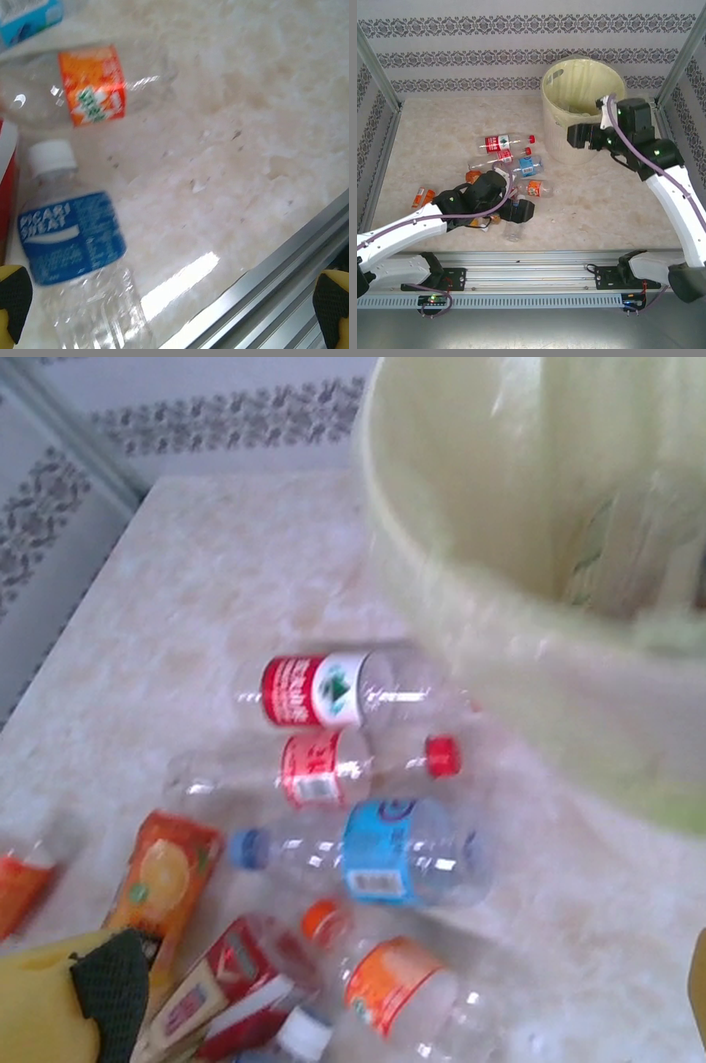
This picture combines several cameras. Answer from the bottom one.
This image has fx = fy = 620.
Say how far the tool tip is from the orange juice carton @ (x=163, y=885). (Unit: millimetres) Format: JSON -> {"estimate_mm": 421}
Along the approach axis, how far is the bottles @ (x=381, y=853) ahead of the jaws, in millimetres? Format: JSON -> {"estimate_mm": 245}
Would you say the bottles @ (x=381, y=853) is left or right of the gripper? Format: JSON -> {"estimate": "left"}
